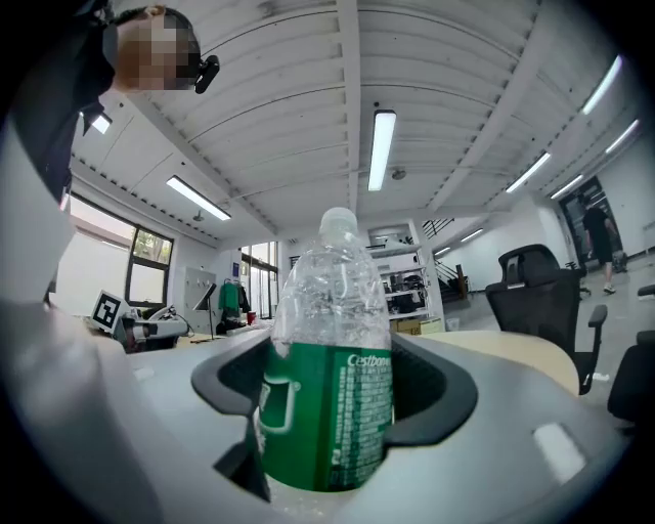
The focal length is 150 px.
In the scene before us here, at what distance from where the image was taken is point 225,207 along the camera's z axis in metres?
2.441

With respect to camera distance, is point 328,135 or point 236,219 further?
point 236,219

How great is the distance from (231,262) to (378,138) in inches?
190.48

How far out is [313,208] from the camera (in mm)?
2982

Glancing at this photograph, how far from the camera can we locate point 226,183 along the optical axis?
191.8cm

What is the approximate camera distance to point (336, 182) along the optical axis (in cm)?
232.9

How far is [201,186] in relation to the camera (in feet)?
5.927

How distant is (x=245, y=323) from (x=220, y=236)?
8.762 feet

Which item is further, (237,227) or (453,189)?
(237,227)

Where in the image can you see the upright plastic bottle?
(328, 390)

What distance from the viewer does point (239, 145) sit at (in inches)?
55.12

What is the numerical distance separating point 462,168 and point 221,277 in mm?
6002

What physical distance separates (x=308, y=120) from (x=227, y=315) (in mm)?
4633

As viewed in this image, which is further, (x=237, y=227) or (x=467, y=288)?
(x=467, y=288)

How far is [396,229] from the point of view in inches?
243.68

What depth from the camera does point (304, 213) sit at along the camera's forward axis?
3118 millimetres

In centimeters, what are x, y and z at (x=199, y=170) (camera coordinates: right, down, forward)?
(-167.0, -112.9, 140.2)

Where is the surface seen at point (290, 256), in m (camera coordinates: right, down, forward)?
(-1.547, -0.150, 5.502)
